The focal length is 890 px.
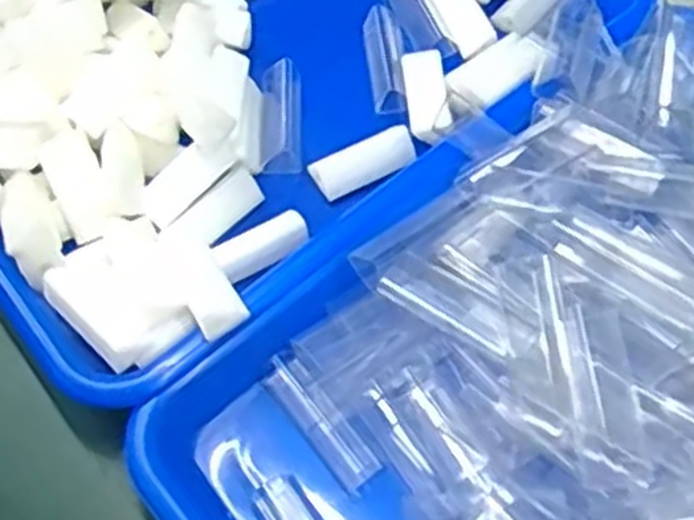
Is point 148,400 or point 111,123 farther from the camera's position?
point 111,123

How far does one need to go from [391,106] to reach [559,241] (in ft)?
0.341

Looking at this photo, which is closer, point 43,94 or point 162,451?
point 162,451

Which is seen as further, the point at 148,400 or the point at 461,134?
the point at 461,134

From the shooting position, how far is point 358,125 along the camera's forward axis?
413 mm

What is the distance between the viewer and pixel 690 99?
36.1 centimetres

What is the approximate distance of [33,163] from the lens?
0.361 m

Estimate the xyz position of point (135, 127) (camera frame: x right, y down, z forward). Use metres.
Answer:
(-0.091, -0.057, 0.375)

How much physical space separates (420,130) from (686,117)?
4.26 inches

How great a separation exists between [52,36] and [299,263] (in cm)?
15.3

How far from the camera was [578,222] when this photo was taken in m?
0.353

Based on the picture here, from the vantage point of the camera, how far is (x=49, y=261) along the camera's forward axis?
0.336 metres

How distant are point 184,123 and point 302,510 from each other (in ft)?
0.531

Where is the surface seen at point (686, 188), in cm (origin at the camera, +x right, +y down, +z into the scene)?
(13.0, -2.8, 34.9)

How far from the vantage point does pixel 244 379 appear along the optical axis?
344mm

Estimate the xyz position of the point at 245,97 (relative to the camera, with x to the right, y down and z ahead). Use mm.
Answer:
(-46, -75, 399)

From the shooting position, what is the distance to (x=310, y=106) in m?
0.415

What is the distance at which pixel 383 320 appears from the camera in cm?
34.3

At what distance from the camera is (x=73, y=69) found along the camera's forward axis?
0.376m

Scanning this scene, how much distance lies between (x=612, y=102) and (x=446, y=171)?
7.0 cm

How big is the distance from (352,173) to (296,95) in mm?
52
